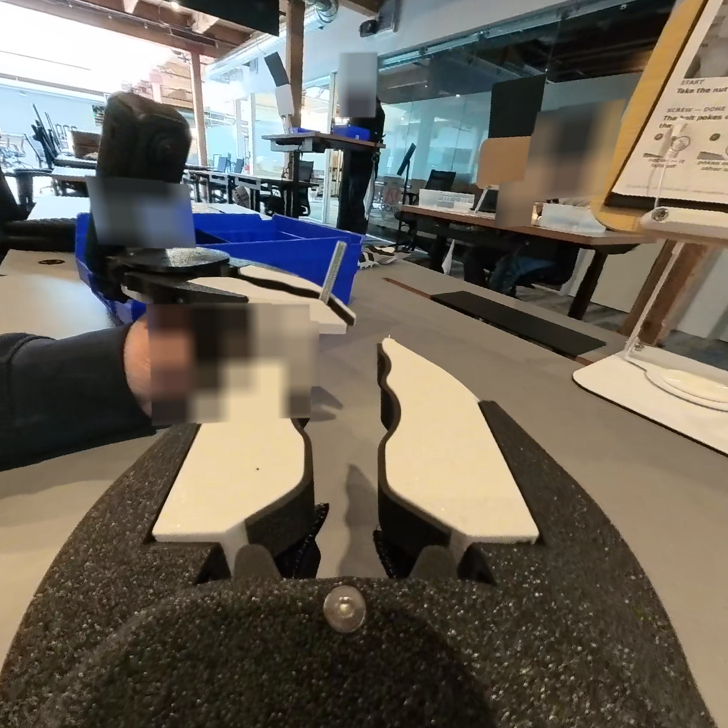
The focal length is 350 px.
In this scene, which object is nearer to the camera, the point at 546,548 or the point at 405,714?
the point at 405,714

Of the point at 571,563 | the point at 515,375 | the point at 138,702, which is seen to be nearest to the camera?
the point at 138,702

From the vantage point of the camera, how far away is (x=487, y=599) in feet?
0.164

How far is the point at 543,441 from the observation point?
0.286 metres

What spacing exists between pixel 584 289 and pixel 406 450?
2164 millimetres

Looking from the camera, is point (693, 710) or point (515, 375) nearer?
point (693, 710)

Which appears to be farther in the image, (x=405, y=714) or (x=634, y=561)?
(x=634, y=561)

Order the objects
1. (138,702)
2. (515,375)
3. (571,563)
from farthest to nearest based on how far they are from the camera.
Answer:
1. (515,375)
2. (571,563)
3. (138,702)

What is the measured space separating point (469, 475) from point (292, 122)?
483.4 cm

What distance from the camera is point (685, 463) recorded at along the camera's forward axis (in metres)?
0.286

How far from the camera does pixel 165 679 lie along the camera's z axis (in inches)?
1.58

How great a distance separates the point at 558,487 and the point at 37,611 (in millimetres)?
91

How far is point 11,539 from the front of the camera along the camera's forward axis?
15.9 centimetres

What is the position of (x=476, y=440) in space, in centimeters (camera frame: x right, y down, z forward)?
(2.6, 1.8, 8.3)

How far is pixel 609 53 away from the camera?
340.3 cm

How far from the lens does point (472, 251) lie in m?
2.354

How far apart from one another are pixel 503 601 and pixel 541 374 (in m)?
0.390

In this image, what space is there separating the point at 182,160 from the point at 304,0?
5860 millimetres

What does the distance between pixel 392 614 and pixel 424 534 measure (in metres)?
0.021

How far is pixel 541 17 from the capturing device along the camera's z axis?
3564mm

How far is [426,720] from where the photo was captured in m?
0.039

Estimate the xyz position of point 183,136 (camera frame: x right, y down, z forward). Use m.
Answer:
(-0.108, -0.135, 0.204)

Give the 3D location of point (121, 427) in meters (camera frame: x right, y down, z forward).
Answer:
(-0.168, 0.044, 0.230)
